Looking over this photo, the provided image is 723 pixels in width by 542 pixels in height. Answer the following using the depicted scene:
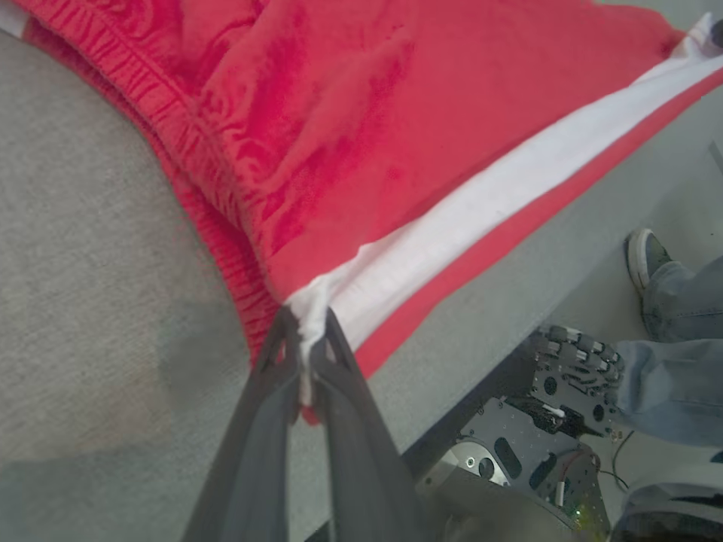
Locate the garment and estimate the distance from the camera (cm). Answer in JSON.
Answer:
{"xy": [361, 151], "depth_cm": 17.2}

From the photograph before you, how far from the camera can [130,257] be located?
0.470 feet

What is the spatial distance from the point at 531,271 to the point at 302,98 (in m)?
0.183

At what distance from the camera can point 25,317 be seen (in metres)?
0.124

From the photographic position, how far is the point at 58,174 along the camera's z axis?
133 millimetres

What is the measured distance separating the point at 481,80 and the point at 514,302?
0.137m

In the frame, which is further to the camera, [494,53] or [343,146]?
[494,53]

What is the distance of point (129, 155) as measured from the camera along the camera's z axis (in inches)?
5.76

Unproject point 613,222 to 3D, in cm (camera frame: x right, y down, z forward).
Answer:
(19.6, -3.8, 31.3)

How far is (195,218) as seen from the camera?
15.3 centimetres

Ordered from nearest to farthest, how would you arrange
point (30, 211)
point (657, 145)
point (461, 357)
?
point (30, 211), point (461, 357), point (657, 145)

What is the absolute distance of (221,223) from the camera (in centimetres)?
15.6

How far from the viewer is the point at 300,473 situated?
0.165 metres

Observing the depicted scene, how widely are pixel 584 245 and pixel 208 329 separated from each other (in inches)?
10.55

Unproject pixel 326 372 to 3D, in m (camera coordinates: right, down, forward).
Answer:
(-0.007, 0.022, 0.080)

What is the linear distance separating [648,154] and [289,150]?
1.146 feet

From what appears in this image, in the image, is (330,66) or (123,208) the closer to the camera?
(123,208)

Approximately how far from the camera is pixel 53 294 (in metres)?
0.129
